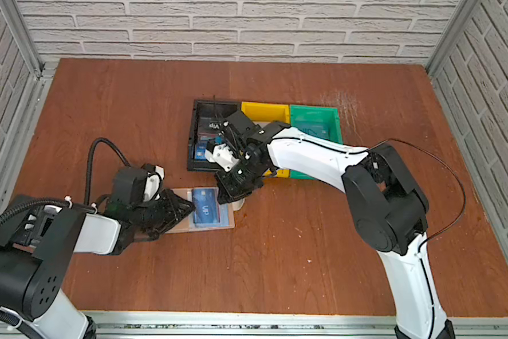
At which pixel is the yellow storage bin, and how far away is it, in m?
(275, 112), 1.043 m
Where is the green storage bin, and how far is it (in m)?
(321, 120), 1.186 m
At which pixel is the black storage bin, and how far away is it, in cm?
(207, 117), 109.6 cm
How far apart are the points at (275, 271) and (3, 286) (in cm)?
56.1
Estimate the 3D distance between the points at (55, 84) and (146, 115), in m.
0.30
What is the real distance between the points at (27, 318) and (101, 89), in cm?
74.0
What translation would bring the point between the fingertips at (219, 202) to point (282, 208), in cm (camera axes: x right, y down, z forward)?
14.6, 1.6, 0.7
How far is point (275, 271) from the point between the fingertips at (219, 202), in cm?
19.3
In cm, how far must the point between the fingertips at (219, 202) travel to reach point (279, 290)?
22.7
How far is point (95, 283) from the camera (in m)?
0.85
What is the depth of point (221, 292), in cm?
83.9
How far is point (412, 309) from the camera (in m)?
0.63
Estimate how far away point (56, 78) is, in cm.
120.7
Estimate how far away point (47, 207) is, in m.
0.54
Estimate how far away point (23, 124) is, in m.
1.14
